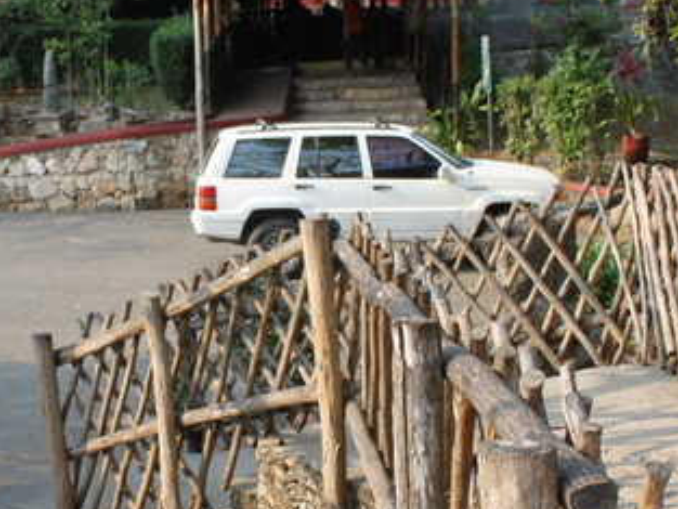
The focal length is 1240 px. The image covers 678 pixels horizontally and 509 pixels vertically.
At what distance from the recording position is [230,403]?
5.13 meters

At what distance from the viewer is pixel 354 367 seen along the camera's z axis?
462 cm

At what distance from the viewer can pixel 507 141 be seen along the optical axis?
56.5 feet

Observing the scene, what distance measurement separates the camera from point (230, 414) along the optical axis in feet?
16.7

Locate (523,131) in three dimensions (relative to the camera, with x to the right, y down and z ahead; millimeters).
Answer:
(2403, -1636, 16892)

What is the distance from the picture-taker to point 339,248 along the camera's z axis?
4.38 meters

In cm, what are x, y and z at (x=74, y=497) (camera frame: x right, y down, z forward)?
(-132, 122, 614)

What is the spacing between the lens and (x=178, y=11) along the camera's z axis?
22.8 meters

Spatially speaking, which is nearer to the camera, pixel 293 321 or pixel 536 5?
pixel 293 321

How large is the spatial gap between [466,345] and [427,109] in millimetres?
16930

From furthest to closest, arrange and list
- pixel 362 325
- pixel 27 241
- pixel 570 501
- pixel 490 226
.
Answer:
pixel 27 241 → pixel 490 226 → pixel 362 325 → pixel 570 501

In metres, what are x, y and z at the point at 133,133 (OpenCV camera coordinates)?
(-3.06, -1.81, 18.27)

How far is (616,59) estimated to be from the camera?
812 inches

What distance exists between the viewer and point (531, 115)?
1662 centimetres

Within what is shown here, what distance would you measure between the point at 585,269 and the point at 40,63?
575 inches

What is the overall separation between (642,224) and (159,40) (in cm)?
1445

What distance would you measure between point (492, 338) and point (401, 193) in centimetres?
985

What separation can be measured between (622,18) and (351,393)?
18.3 m

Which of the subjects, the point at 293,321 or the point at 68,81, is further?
the point at 68,81

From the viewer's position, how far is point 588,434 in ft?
7.97

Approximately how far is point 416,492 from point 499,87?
15091 millimetres

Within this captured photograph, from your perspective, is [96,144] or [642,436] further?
[96,144]

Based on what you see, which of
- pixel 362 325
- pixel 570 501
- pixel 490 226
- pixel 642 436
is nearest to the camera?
pixel 570 501
